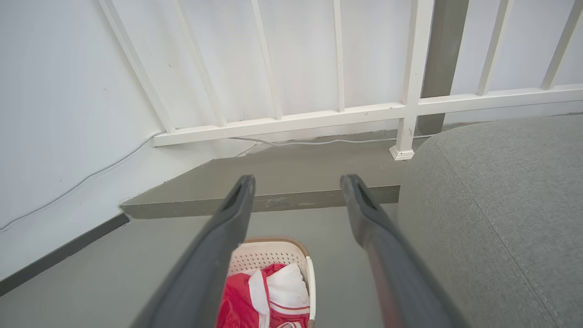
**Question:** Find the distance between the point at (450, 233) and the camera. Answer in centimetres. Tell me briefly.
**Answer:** About 29.1cm.

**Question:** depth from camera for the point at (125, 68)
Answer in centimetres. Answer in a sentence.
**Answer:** Its depth is about 67.2cm.

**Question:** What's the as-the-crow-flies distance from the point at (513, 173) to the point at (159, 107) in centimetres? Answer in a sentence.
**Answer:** They're about 87.5cm apart.

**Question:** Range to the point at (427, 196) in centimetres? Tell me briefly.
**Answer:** Depth: 35.9cm.

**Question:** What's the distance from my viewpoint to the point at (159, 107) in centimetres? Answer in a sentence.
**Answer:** It's about 73.0cm away.

